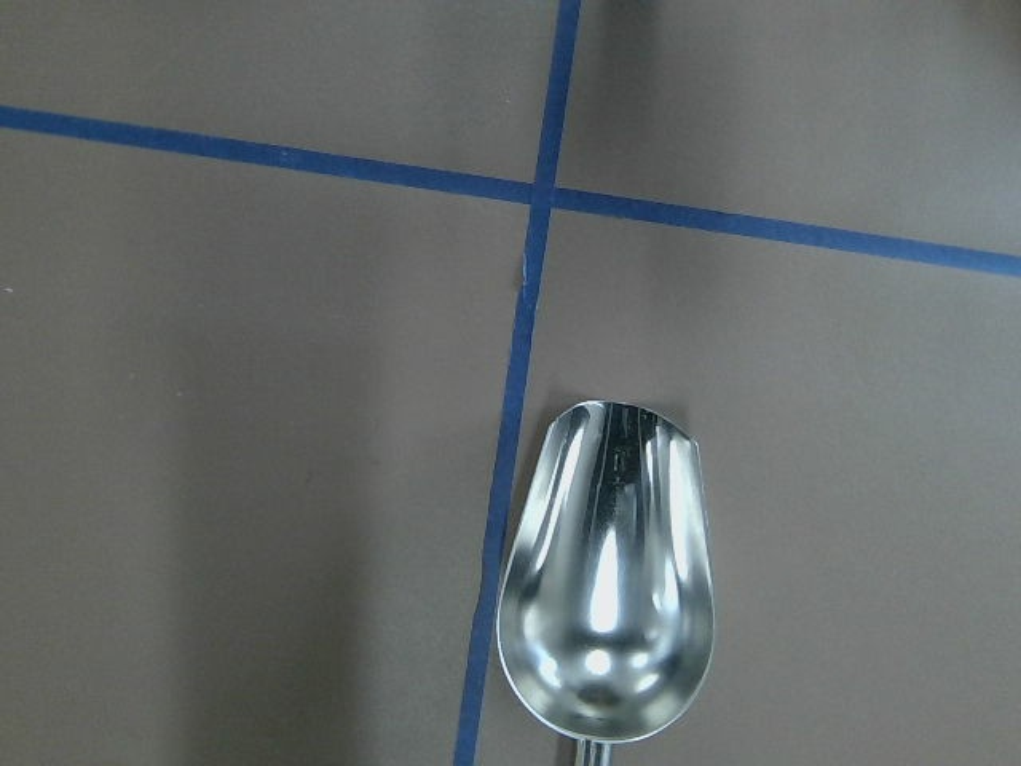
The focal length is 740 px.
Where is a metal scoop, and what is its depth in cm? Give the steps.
Pixel: (605, 589)
Endpoints: (501, 583), (712, 583)
Apparent size = 712 − 501 = 211 px
Physical size ≈ 9.9 cm
Distance from the camera = focal length × physical size / apparent size = 740 × 9.9 / 211 = 34.7 cm
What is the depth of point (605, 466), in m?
0.350
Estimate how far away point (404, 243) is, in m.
0.353
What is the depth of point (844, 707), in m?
0.374
